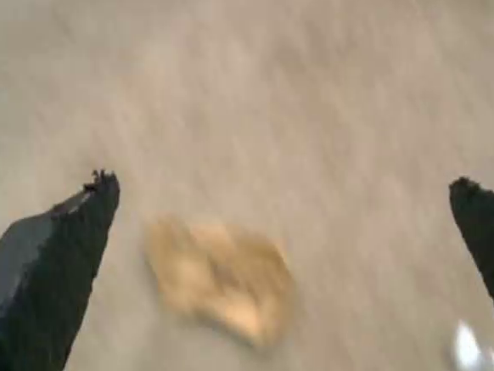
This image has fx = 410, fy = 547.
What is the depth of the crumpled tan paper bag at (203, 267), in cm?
50.1
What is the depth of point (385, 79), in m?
0.806
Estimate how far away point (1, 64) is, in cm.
66.2
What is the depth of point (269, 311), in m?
0.478
